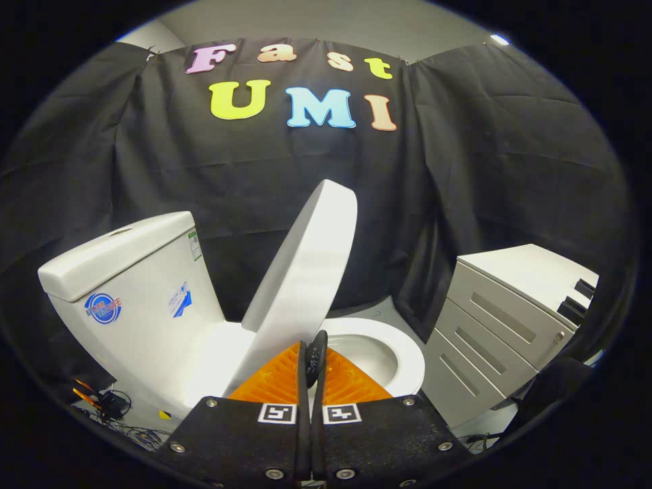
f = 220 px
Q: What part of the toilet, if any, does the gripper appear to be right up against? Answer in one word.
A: Lid
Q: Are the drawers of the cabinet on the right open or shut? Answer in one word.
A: Shut
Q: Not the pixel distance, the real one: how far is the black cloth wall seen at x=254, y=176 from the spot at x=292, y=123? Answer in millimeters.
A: 352 mm.
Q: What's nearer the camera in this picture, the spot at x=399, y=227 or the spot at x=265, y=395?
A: The spot at x=265, y=395.
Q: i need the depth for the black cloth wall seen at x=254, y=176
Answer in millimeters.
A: 882 mm.
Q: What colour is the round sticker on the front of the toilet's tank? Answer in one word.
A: Blue
